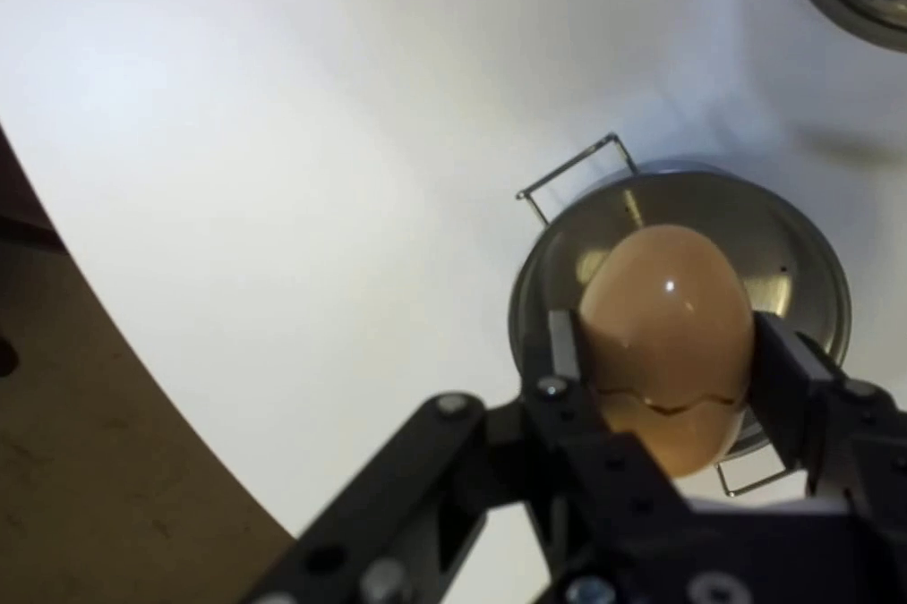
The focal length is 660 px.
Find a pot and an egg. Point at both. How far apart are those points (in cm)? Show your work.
Pot: at (795, 268), depth ≈ 19.4 cm
Egg: at (669, 310), depth ≈ 15.4 cm
Offset across the image ≈ 4.6 cm
Depth offset = 19.4 − 15.4 = 4.0 cm
Total distance = √(offset across the image² + depth offset²) = √(4.6² + 4.0²) = 6.1 cm
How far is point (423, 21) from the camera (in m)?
0.214
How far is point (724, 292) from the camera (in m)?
0.158
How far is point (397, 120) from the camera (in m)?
0.229
